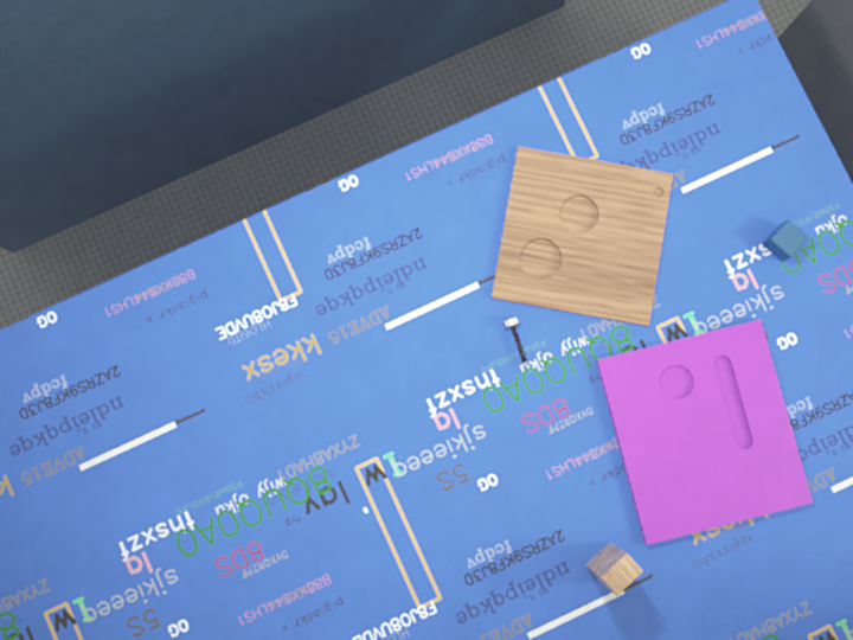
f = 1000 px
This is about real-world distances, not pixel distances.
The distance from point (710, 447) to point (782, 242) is 25 cm.
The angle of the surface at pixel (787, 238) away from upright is 90°.
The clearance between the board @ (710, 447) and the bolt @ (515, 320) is 8 cm.
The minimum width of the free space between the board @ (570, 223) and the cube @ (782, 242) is 12 cm.
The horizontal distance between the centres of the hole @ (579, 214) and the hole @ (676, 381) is 23 cm.
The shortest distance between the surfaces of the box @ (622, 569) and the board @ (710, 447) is 3 cm.
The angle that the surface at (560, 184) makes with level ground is 0°.
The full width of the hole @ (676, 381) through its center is 4 cm.
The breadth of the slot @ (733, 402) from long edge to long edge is 2 cm.
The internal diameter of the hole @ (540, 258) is 5 cm.
